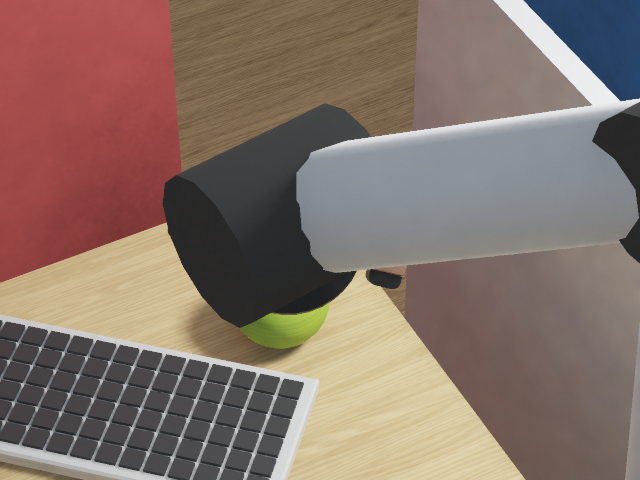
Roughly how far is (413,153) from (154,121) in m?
1.218

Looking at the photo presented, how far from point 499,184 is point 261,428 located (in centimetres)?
73.3

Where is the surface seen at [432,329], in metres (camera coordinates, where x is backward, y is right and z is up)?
(-1.792, 0.108, -0.086)

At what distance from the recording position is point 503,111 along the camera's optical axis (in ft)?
4.896

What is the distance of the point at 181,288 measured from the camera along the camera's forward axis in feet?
5.002

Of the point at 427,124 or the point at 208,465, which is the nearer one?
the point at 208,465

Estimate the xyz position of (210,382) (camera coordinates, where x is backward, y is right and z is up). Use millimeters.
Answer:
(-1436, -84, -109)

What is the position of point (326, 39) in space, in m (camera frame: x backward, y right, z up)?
(-2.974, 0.010, 0.319)

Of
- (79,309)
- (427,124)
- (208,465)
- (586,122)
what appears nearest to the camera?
(586,122)

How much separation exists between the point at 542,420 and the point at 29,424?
0.469m

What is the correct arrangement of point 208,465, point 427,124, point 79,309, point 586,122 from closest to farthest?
point 586,122 → point 208,465 → point 79,309 → point 427,124

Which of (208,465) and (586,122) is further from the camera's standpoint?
(208,465)

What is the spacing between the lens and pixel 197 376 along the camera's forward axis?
1.437 metres

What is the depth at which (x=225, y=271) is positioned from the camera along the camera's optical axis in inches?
29.51

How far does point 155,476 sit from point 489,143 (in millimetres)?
726

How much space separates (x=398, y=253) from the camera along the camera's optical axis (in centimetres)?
73.0

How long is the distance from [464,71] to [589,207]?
86.0 cm

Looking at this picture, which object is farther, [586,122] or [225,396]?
[225,396]

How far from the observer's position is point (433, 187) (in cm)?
70.9

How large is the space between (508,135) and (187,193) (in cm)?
13.3

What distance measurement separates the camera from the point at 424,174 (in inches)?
28.03

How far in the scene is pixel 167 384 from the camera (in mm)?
1431

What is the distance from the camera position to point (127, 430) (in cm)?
140.0
